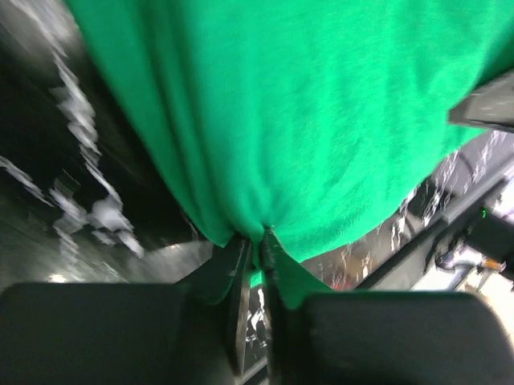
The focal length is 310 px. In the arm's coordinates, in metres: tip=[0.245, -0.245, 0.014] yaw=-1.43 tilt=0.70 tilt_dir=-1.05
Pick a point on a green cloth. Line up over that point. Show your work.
Green cloth: pixel (287, 115)
Spot straight below the gripper: (250, 232)
Gap right in the image ≈ 0.018 m
Gap up in the image ≈ 0.055 m
Image right, in the arm's axes = (cos(yaw), sin(yaw)) = (cos(-1.43), sin(-1.43)) = (0.140, -0.990)
Image up, in the arm's axes = (-sin(yaw), cos(yaw)) = (0.990, 0.140)
Move = gap right × image right + gap up × image up = 0.018 × (0.140, -0.990) + 0.055 × (0.990, 0.140) = (0.057, -0.010) m
New position = tip + move = (0.245, -0.245) + (0.057, -0.010) = (0.302, -0.255) m
Distance to move = √(0.057² + (-0.010)²) = 0.058 m
Lined up already (within 0.02 m)? 0.058 ≥ 0.02, so no
